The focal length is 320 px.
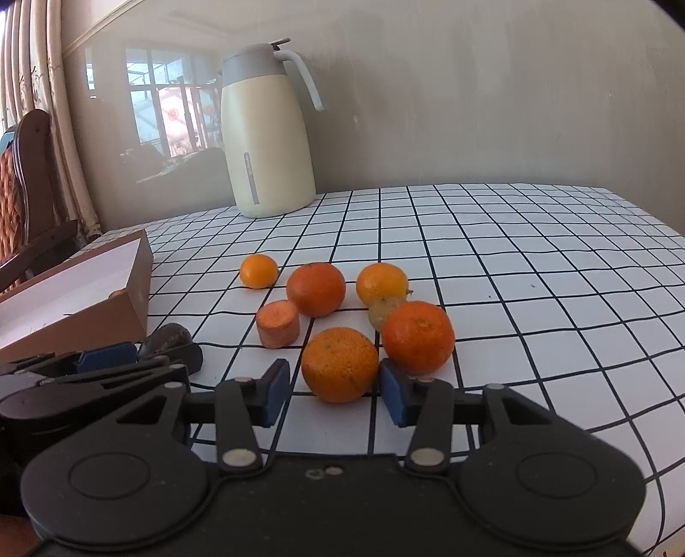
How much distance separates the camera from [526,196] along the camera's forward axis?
1.379 ft

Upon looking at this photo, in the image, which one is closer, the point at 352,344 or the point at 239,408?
the point at 239,408

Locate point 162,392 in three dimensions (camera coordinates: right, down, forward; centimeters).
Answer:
(-5.1, 3.0, 8.1)

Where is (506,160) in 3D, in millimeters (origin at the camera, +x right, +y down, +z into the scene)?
(313, -238, 487)

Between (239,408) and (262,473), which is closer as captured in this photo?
(262,473)

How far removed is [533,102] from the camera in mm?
419

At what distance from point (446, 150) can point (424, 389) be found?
0.520 m

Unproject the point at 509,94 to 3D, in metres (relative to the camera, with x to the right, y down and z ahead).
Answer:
(0.308, -0.347, 0.424)

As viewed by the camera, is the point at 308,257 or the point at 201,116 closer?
the point at 308,257

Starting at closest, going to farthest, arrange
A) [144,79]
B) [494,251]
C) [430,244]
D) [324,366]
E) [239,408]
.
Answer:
1. [239,408]
2. [324,366]
3. [494,251]
4. [430,244]
5. [144,79]

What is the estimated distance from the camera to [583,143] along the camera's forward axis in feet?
1.410

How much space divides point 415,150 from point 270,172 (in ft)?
0.847

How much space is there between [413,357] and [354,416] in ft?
0.139

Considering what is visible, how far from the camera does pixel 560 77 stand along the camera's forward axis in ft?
1.236

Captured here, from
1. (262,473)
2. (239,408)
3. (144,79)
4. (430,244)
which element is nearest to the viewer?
(262,473)

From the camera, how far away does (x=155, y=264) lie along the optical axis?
0.386 metres

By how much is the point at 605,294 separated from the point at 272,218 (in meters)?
0.431

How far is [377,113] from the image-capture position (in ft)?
1.599

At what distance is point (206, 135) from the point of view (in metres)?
0.544

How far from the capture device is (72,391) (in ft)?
0.289

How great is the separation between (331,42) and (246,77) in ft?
0.601

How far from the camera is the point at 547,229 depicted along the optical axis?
0.310m

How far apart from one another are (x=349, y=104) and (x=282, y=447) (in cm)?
53.0
